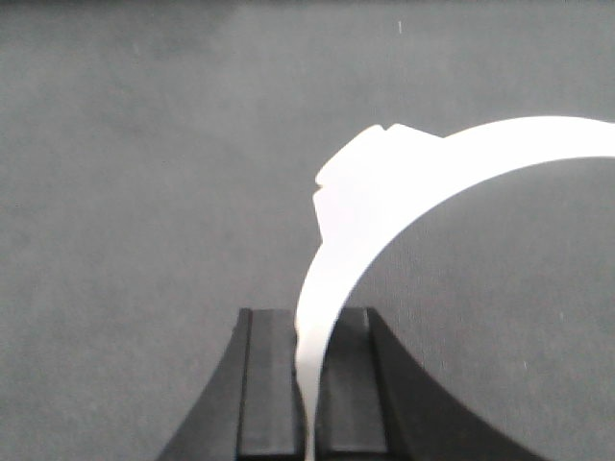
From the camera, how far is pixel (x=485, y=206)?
0.503 m
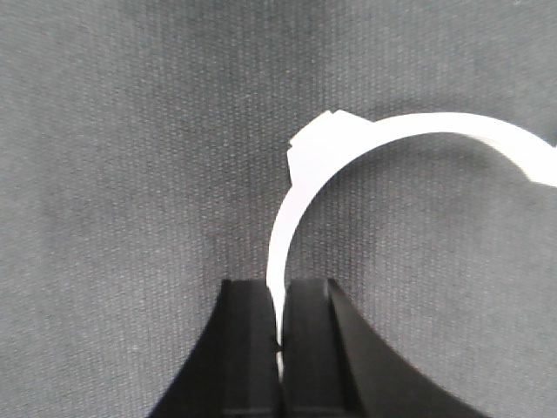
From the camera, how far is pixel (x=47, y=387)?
0.178 m
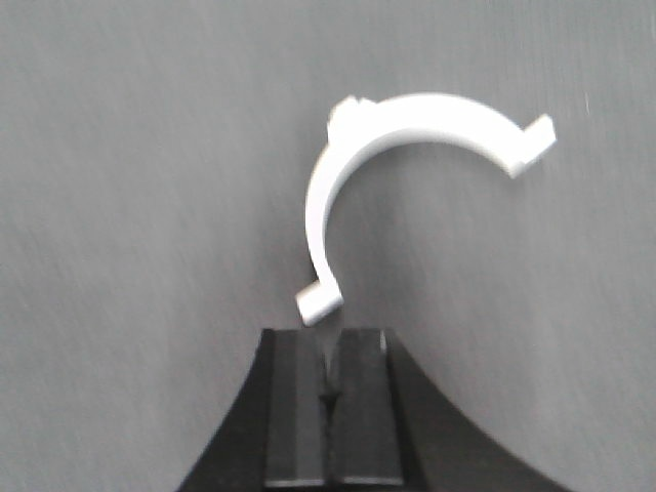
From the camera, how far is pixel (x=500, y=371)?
0.237 m
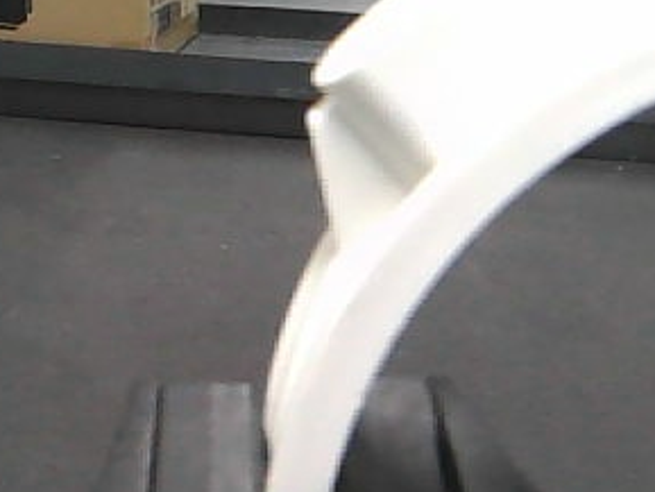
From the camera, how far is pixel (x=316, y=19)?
1.186 m
